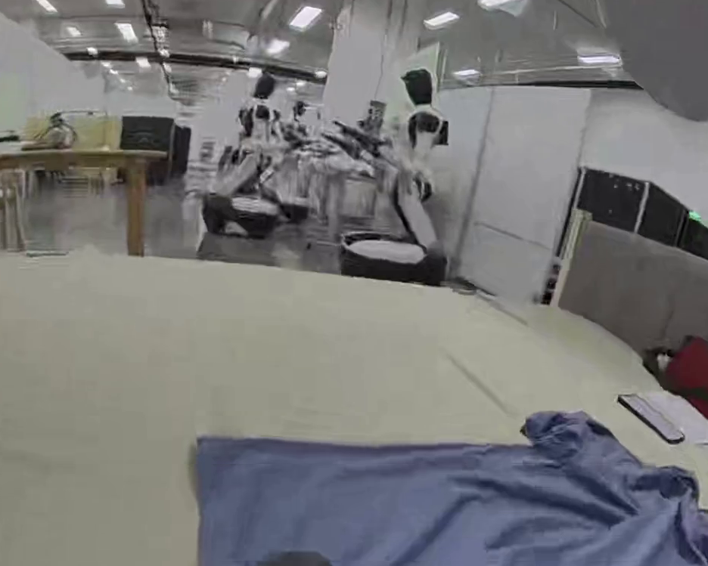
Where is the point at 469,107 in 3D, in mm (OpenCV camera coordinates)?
(1080, -1640, 3759)

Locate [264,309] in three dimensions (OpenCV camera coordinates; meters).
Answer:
(-0.178, 0.051, 0.842)

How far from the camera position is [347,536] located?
314mm

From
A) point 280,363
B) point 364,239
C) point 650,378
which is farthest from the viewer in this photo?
point 364,239

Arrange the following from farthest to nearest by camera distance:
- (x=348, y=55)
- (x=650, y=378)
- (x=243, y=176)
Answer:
(x=348, y=55), (x=243, y=176), (x=650, y=378)

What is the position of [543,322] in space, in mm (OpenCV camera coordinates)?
(584, 100, 1251)

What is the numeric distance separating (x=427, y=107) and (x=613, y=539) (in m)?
2.746

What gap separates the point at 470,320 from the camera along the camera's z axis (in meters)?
1.092

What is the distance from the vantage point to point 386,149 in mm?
2563

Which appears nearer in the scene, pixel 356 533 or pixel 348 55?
pixel 356 533

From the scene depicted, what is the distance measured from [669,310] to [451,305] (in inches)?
26.38

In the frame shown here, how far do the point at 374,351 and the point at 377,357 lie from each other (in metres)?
0.024

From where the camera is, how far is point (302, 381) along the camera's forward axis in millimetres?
577

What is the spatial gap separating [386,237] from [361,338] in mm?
2305

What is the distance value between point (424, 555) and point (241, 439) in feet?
0.715

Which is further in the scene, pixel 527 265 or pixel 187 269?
pixel 527 265

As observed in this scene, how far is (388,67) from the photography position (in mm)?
5882

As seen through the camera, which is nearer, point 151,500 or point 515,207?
point 151,500

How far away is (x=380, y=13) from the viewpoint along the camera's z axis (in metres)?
5.647

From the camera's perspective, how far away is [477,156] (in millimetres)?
3677

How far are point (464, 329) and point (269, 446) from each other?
68.0 centimetres

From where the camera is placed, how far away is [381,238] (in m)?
2.986

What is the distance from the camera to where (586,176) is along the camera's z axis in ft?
14.636
